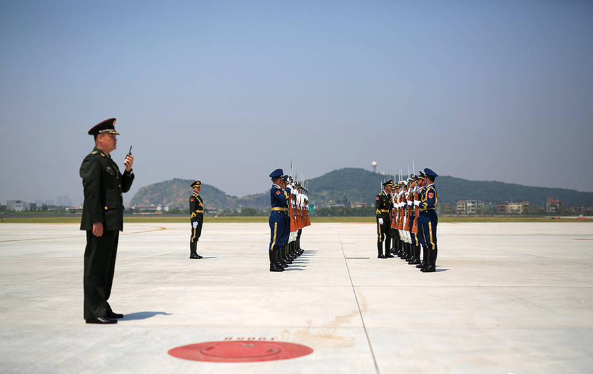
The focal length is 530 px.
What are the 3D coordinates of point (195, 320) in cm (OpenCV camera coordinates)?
(-125, 166, 659)

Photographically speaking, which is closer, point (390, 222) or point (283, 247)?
point (283, 247)

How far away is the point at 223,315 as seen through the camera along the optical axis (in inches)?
272

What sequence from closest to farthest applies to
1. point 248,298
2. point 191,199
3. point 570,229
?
point 248,298, point 191,199, point 570,229

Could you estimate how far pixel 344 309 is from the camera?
23.9 ft

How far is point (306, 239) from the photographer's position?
83.0 ft

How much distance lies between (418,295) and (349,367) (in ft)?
13.9

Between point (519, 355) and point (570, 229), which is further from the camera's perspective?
point (570, 229)

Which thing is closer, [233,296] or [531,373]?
[531,373]

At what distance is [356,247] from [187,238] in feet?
32.1

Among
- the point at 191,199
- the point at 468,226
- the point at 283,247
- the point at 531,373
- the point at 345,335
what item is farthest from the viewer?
the point at 468,226

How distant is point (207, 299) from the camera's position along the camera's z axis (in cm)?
816

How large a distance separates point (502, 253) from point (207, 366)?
46.0 ft

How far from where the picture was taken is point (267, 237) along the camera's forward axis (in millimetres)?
26047

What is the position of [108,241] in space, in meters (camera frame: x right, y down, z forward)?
(-2.38, 0.69, 6.71)

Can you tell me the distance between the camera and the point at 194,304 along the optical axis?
777 cm

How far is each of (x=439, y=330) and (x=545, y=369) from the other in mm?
1545

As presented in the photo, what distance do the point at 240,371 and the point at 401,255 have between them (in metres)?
11.8

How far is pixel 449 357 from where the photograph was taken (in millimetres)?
4918

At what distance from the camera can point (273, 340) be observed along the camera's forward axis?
18.2 ft

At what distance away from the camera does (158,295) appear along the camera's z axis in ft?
28.3

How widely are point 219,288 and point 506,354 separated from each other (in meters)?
5.38

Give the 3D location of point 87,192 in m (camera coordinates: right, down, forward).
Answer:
(-2.57, 0.06, 6.51)
